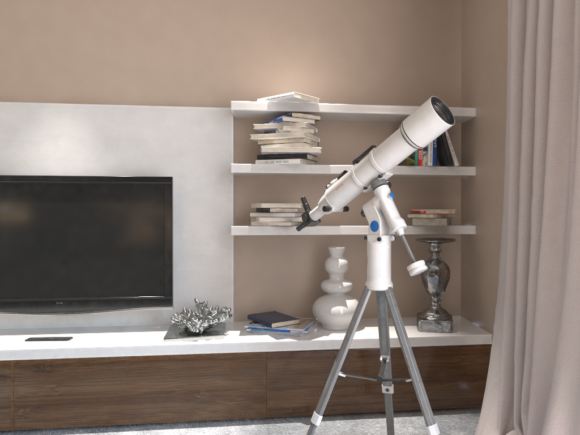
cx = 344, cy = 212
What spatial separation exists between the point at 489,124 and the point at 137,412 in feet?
7.31

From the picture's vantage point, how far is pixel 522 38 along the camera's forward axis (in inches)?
78.0

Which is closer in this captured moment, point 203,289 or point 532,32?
point 532,32

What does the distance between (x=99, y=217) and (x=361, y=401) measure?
1.62m

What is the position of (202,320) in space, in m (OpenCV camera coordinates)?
(-0.73, 0.55, 2.55)

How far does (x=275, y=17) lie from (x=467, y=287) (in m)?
1.90

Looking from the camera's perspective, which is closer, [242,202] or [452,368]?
[452,368]

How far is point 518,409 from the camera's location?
1.82 meters

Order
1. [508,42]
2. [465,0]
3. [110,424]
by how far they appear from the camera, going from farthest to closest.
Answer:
[465,0], [110,424], [508,42]

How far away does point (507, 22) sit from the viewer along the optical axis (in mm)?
2200

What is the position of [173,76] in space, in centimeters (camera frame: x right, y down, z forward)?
(-96, -76, 278)

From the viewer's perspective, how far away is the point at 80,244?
2550 mm

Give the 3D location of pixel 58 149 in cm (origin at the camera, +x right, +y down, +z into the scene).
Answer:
(-153, -34, 266)

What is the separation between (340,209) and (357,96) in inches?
45.2

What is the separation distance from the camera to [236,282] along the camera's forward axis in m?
2.83

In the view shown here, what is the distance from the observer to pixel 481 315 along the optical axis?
2.68m

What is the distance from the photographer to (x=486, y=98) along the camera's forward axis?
2624 mm

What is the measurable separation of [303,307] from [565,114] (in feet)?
5.90

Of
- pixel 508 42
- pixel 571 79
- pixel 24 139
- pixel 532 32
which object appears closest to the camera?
pixel 571 79

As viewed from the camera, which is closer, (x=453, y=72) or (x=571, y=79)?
(x=571, y=79)

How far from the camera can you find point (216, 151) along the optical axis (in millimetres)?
2765

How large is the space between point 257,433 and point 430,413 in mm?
973

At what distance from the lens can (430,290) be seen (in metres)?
2.64
